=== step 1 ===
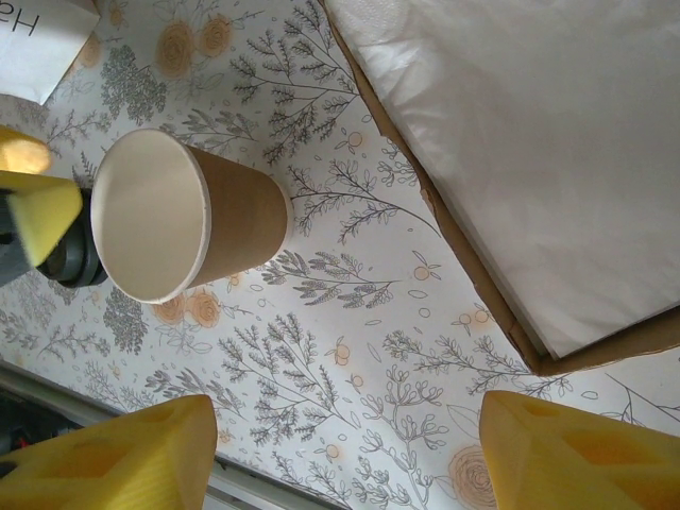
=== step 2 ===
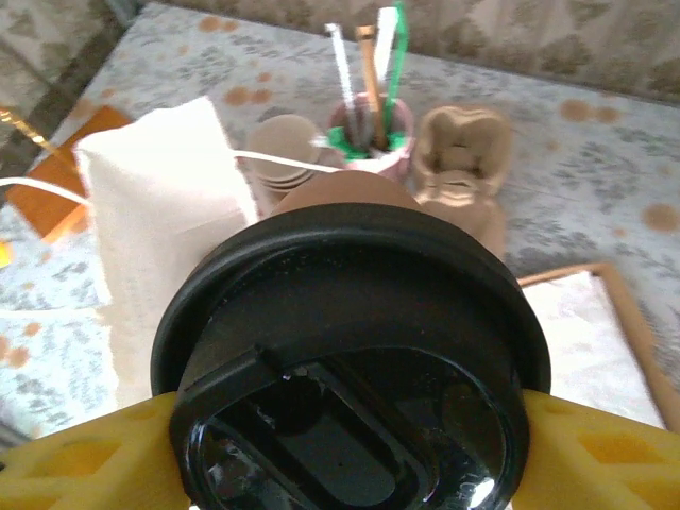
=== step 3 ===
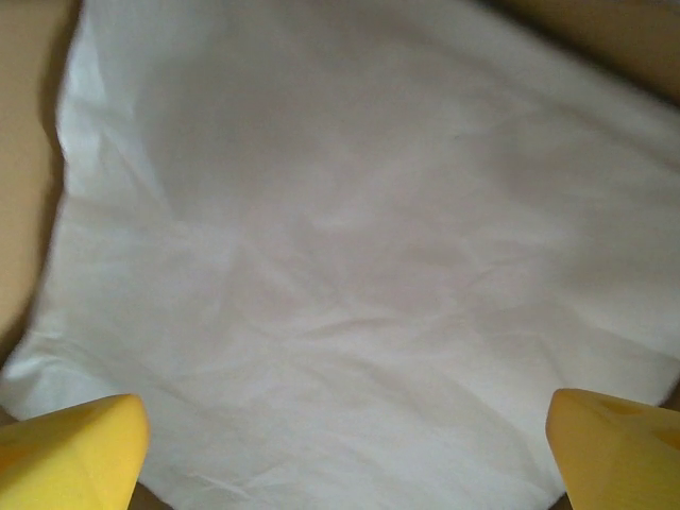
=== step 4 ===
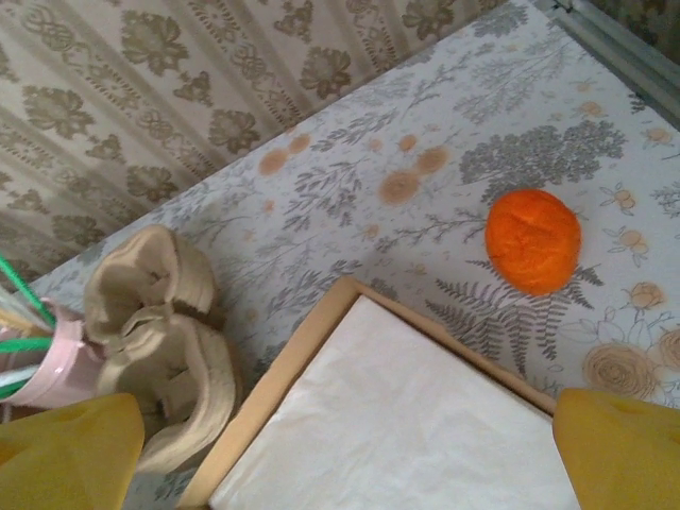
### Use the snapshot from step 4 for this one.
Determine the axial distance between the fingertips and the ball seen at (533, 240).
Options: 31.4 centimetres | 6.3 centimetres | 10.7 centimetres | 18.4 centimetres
18.4 centimetres

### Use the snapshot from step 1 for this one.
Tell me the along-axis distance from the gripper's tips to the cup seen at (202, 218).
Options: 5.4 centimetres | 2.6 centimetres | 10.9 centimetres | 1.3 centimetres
10.9 centimetres

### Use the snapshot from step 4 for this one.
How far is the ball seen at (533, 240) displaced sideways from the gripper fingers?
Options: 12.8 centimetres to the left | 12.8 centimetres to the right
12.8 centimetres to the right

